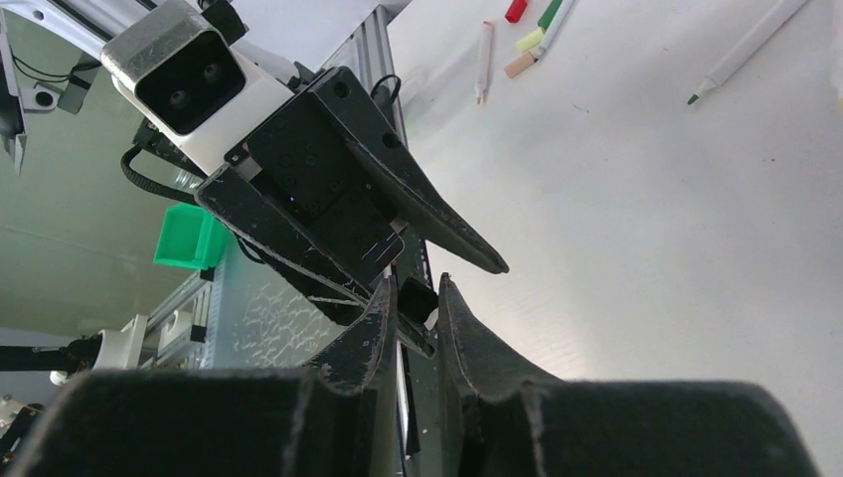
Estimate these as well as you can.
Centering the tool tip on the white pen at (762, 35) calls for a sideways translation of 23.2 cm right.
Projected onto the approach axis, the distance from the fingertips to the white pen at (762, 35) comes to 20.8 cm.
